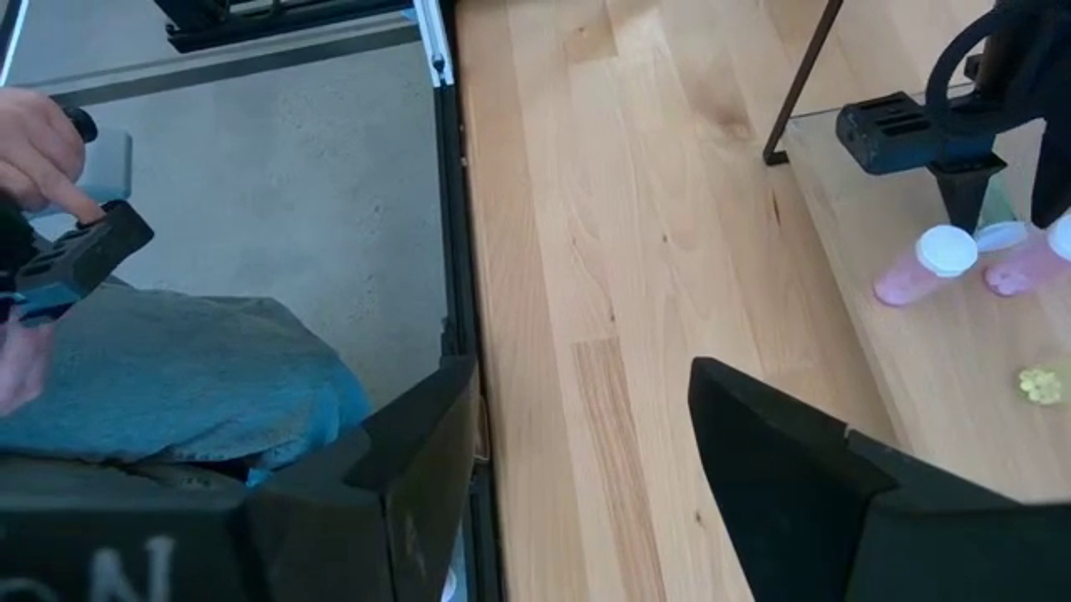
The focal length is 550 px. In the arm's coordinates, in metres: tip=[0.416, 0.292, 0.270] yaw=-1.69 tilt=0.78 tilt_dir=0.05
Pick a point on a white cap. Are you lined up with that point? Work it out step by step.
White cap: pixel (946, 248)
Spot straight below the gripper: (622, 495)
Offset right in the picture: about 0.178 m
Offset up in the picture: about 0.113 m
Picture right, in the arm's axes = (cos(yaw), sin(yaw)) = (cos(-1.69), sin(-1.69)) = (-0.119, -0.993)
Picture up, in the arm's axes = (-sin(yaw), cos(yaw)) = (0.993, -0.119)
Move = offset right * picture right + offset up * picture up = 0.178 * (-0.119, -0.993) + 0.113 * (0.993, -0.119) = (0.091, -0.190) m
Goal = tip + move = (0.416, 0.292) + (0.091, -0.190) = (0.507, 0.102) m
Distance to move = sqrt(0.091^2 + (-0.190)^2) = 0.211 m
Lined up (within 0.02 m)? 0.211 >= 0.02, so no
